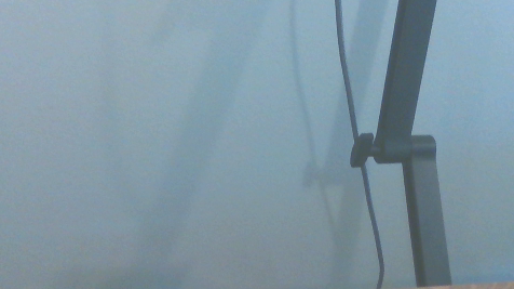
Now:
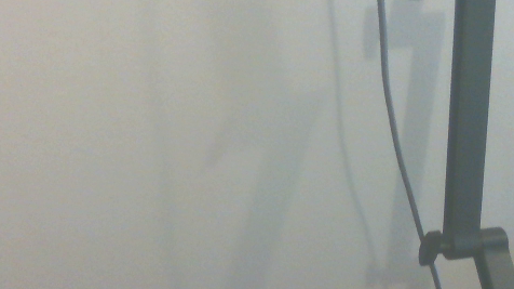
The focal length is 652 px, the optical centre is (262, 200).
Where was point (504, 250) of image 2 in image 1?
[431, 158]
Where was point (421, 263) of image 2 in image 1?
[352, 164]
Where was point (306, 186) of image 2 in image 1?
[250, 80]
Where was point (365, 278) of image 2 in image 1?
[302, 177]
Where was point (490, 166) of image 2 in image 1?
[436, 75]
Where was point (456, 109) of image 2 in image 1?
[401, 13]
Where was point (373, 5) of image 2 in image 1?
out of view
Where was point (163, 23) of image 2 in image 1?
out of view
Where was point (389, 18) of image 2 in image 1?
out of view
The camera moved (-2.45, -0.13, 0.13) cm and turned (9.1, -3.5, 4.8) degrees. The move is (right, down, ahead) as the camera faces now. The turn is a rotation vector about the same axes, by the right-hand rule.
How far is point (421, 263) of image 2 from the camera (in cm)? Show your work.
Same point in image 1: (352, 164)
Lens distortion: small
Corrected for the turn = (352, 164) rotated by (-9.1, 3.5, -4.8) degrees = (394, 259)
Disparity in x = 394 − 421 = -27 px
Pixels from centre = 394 − 262 = 132 px
Depth = (focal length × move right − pixels from centre × move ahead) / disparity = (652 × (-2.45) − 132 × 0.13) / (-27) = (-1597.4 − 17.16) / (-27) = -1614.56 / (-27) = 59.8 cm
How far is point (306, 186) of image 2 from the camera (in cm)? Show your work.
Same point in image 1: (250, 80)
Lens distortion: small
Corrected for the turn = (250, 80) rotated by (-9.1, 3.5, -4.8) degrees = (284, 185)
Disparity in x = 284 − 306 = -22 px
Pixels from centre = 284 − 262 = 22 px
Depth = (focal length × move right − pixels from centre × move ahead) / disparity = (652 × (-2.45) − 22 × 0.13) / (-22) = (-1597.4 − 2.86) / (-22) = -1600.26 / (-22) = 72.7 cm
